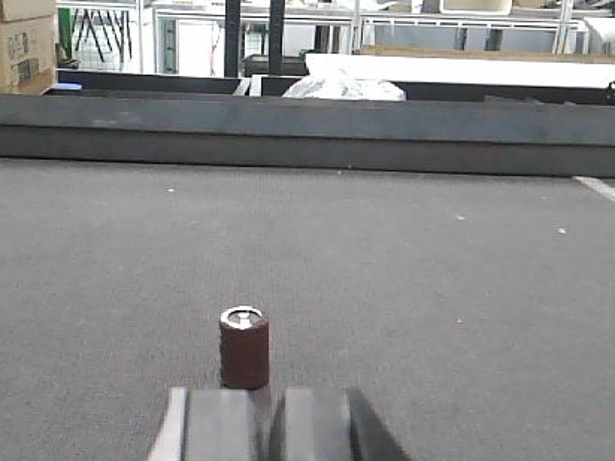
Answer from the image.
What's farther from the viewpoint: the point at (515, 358) or the point at (27, 442)? Answer in a sentence.
Answer:
Depth comparison of the point at (515, 358) and the point at (27, 442): the farther is the point at (515, 358).
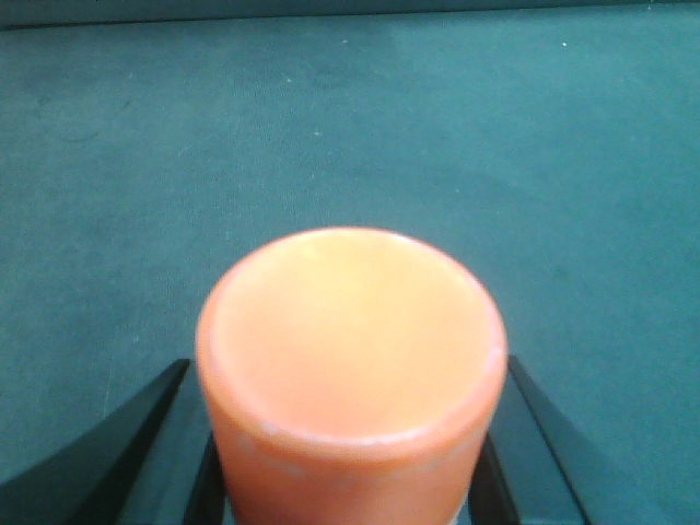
What's farther from the viewpoint: the point at (109, 327) or the point at (242, 466)? Answer in a sentence.
Answer:
Depth comparison of the point at (109, 327) and the point at (242, 466): the farther is the point at (109, 327).
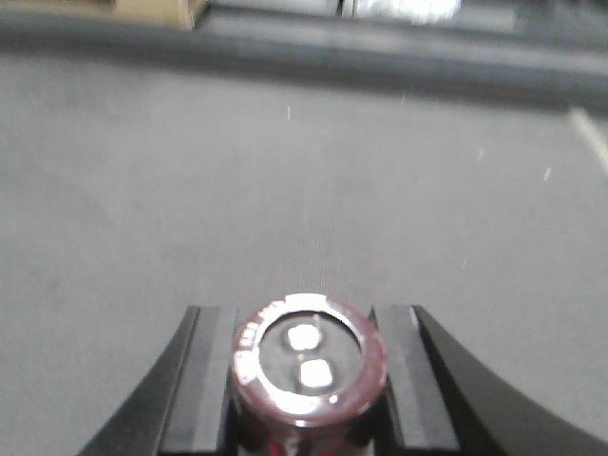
What's farther from the viewpoint: the point at (143, 119) or the capacitor located at (307, 357)? Answer in a sentence.
Answer:
Depth comparison of the point at (143, 119) and the capacitor located at (307, 357): the farther is the point at (143, 119).
